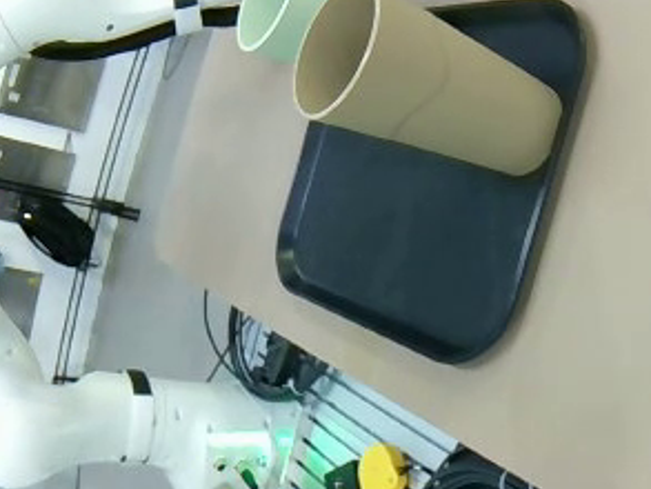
| direct distance the rack at x=441, y=216–the spot at x=238, y=365 | 0.544 m. |
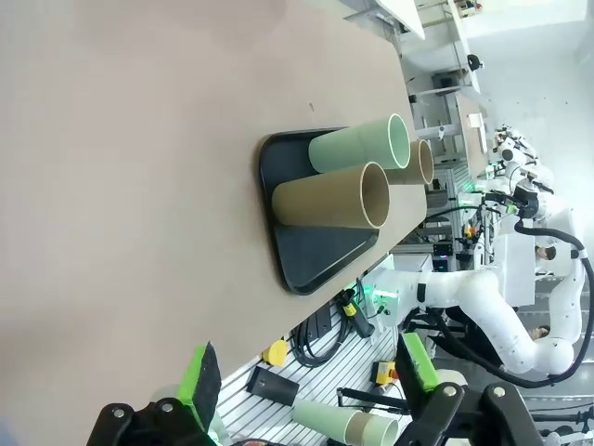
| direct distance the spot at x=309, y=30–the cups at x=334, y=196 | 0.403 m. |
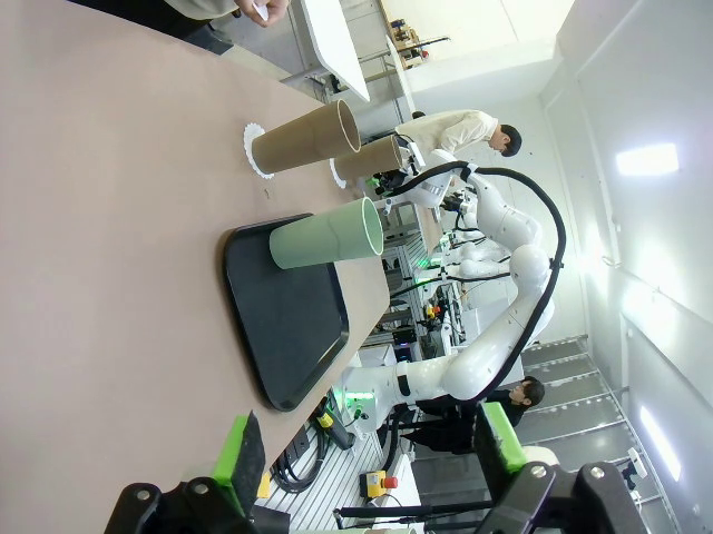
| direct distance the spot at x=537, y=151–the spot at x=390, y=343 | 3.556 m. |
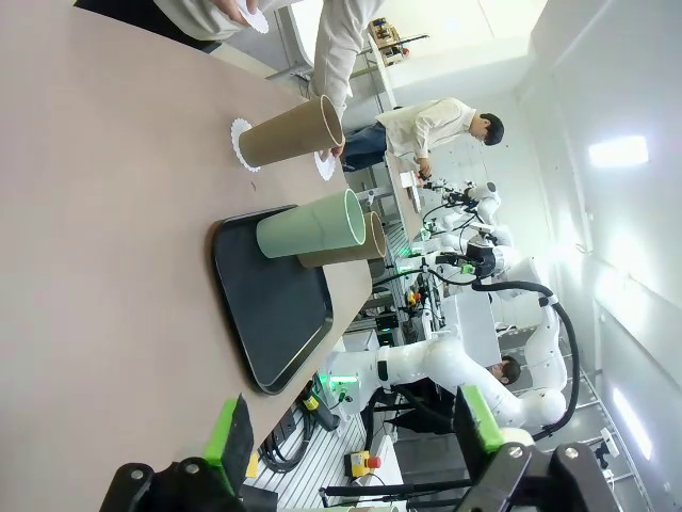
| direct distance the cups at x=289, y=132–the spot at x=14, y=136 | 0.402 m. |
